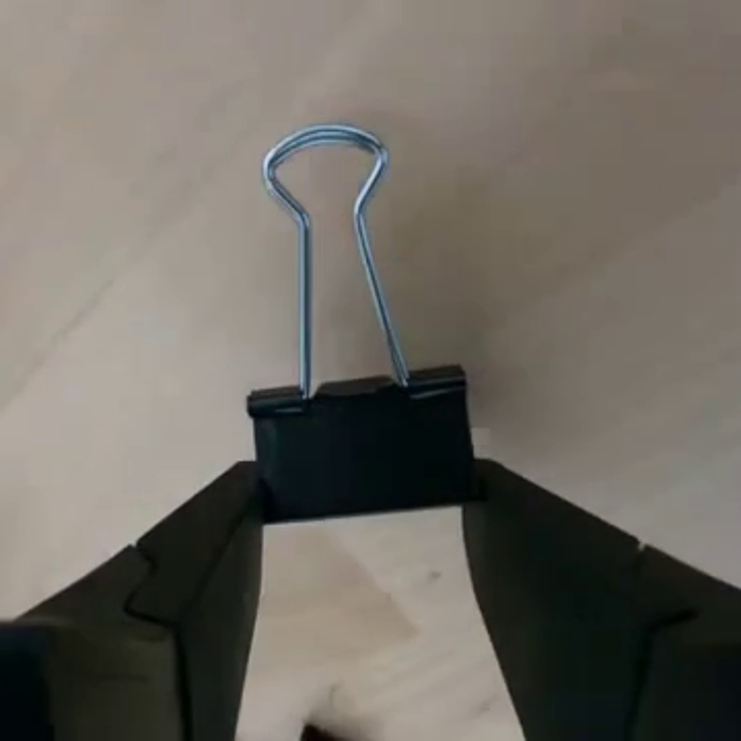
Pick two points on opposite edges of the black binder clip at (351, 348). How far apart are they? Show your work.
Actual span ~ 5.8 cm
Edge pixels: (330, 124), (368, 513)
Apparent span = sqrt((368 - 330)**2 + (513 - 124)**2) = 391 px
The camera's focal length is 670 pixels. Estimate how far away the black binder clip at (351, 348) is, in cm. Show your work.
Distance from the camera = focal length * actual span / apparent span = 670 * 5.8 / 391 = 9.9 cm
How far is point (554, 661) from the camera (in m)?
0.075
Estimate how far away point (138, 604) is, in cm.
6.1
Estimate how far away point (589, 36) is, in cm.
7.8
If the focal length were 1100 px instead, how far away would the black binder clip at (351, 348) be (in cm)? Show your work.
Distance from the camera = focal length * actual span / apparent span = 1100 * 5.8 / 391 = 16.3 cm
